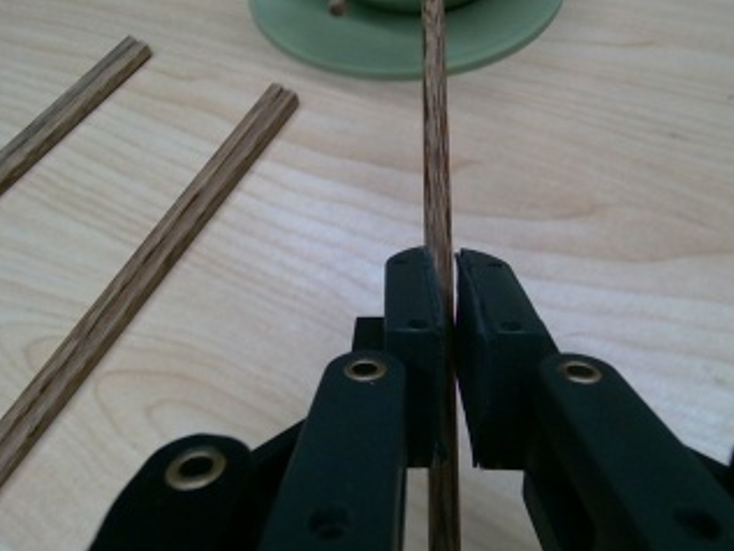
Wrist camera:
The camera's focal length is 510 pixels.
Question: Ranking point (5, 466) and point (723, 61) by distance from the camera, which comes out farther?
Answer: point (723, 61)

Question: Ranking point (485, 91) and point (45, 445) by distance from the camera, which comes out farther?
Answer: point (485, 91)

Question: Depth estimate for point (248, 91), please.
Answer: 226 millimeters

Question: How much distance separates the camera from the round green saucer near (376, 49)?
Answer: 224 millimeters

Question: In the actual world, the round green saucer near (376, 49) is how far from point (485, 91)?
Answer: 53 millimeters

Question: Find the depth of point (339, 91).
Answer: 220 millimeters

